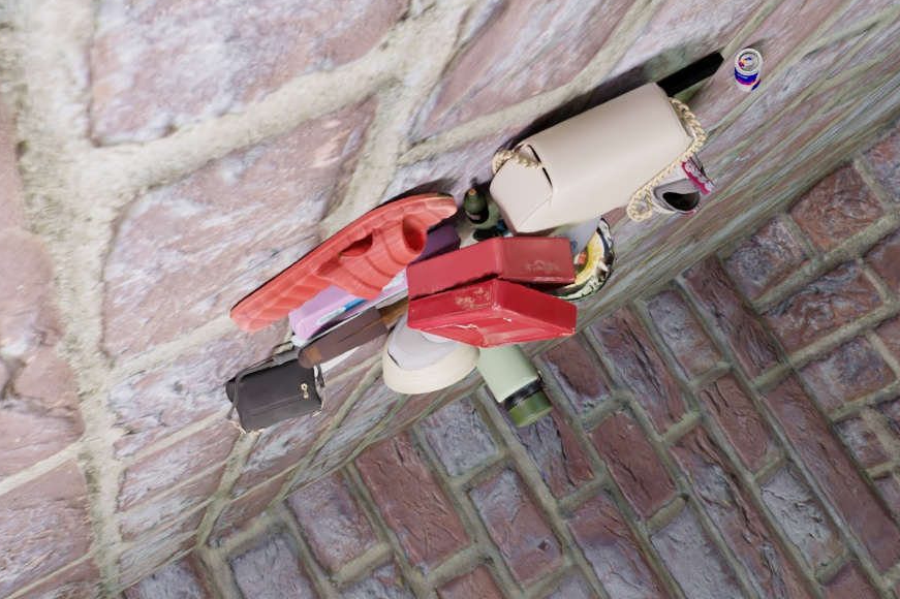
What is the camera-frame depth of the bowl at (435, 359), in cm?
141.9
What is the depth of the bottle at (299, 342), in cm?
117.3
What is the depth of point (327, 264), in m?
0.90
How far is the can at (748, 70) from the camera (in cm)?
117.1
